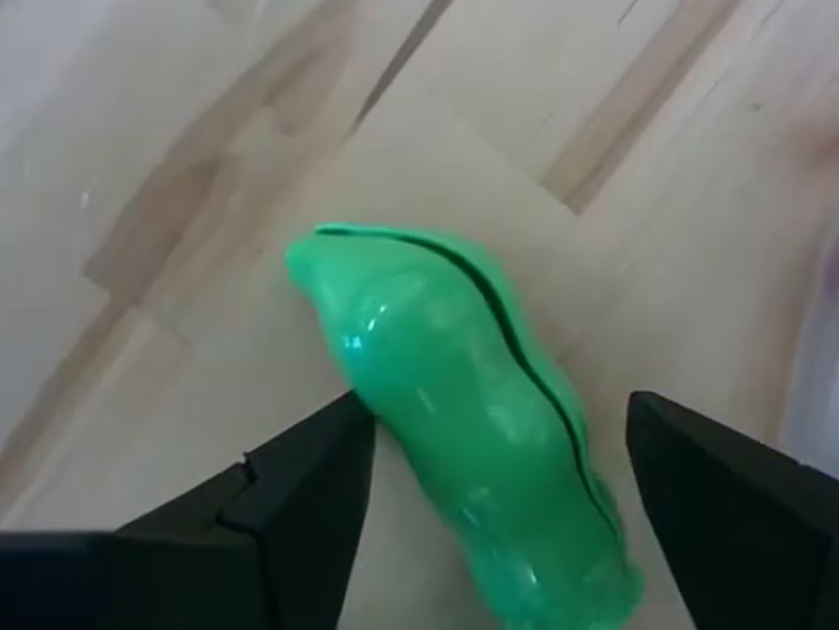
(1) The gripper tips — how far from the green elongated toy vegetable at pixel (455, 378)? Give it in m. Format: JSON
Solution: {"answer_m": 0.016}
